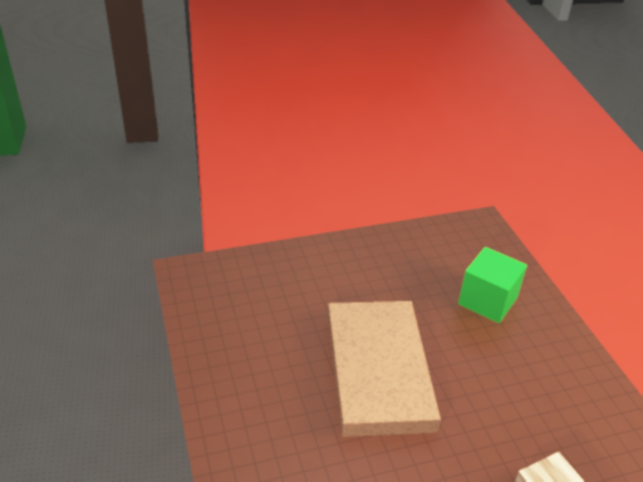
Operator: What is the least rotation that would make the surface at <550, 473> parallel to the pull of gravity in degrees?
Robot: 90°
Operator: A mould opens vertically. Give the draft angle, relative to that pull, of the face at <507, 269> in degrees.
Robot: 90°
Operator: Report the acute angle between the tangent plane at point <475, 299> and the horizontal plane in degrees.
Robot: 90°
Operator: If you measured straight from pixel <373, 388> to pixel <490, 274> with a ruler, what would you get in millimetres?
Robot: 191 mm
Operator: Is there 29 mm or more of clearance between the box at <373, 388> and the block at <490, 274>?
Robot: yes
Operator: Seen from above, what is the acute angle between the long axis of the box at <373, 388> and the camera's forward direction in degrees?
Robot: 7°
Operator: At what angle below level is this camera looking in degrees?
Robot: 40°
